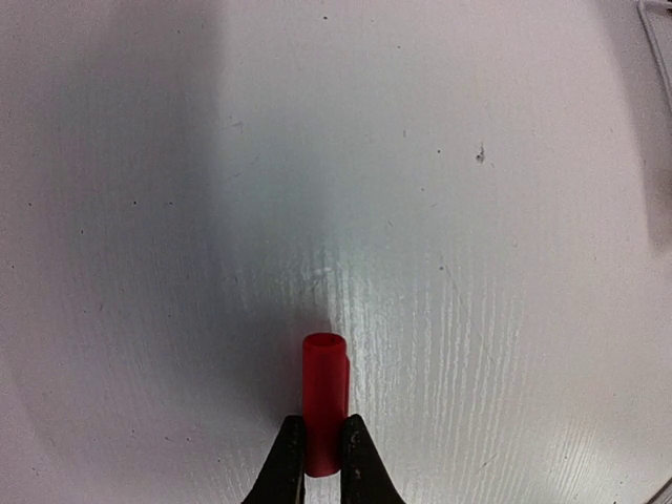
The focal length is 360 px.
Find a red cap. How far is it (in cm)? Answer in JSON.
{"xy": [326, 359], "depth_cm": 8.2}
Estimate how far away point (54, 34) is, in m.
0.07
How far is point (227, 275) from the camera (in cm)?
8.7
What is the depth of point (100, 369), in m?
0.08
